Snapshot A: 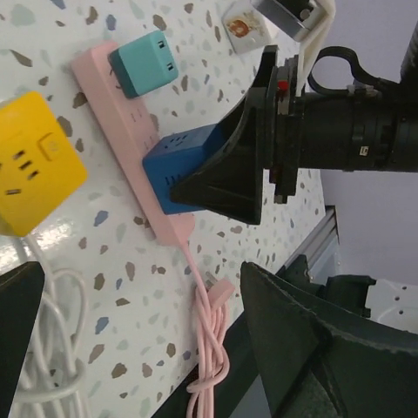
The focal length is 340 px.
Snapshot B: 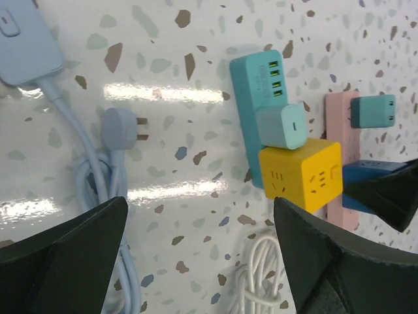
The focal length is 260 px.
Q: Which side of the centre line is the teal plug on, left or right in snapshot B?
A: right
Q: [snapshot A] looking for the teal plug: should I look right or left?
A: left
